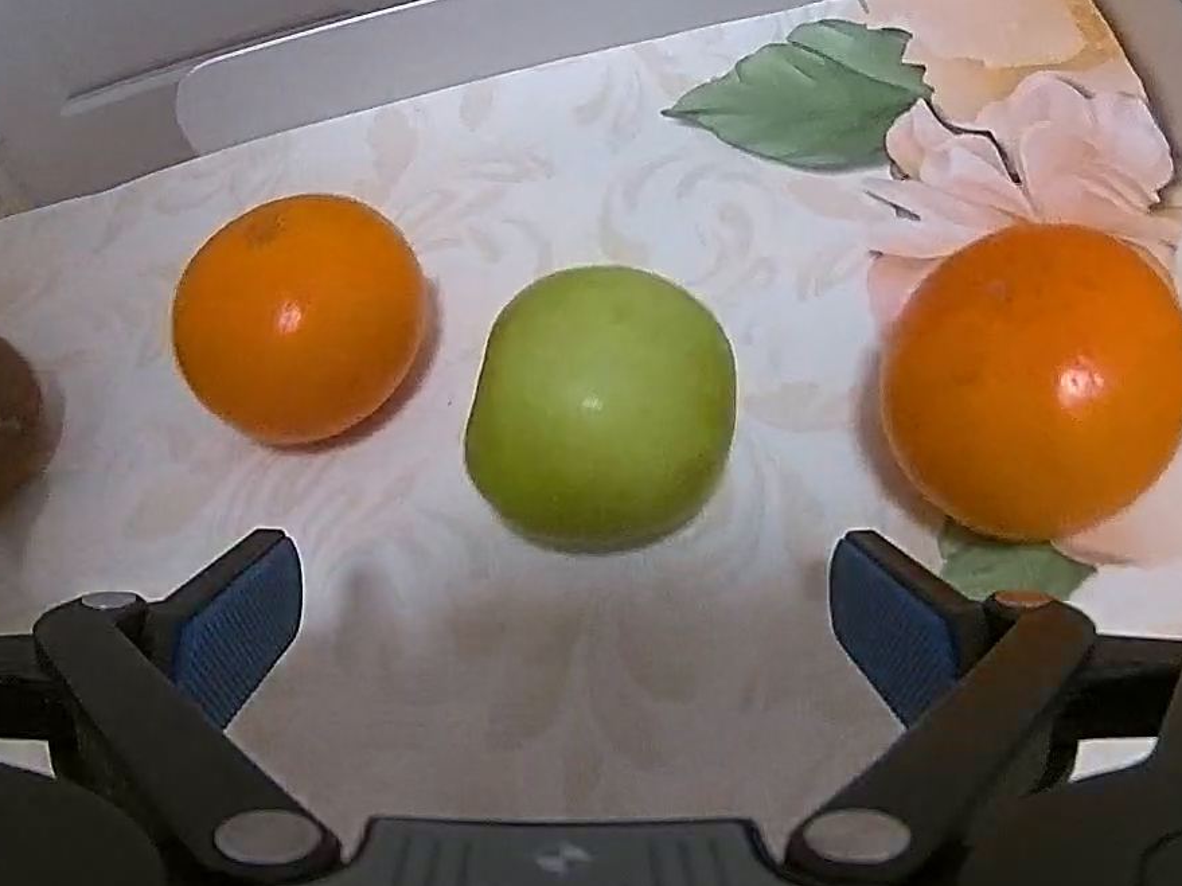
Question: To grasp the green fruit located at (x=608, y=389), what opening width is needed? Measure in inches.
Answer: 2

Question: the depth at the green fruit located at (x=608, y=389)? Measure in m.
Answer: 0.17

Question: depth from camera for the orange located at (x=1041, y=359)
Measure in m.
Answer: 0.15

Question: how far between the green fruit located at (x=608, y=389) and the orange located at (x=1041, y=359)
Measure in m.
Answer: 0.07

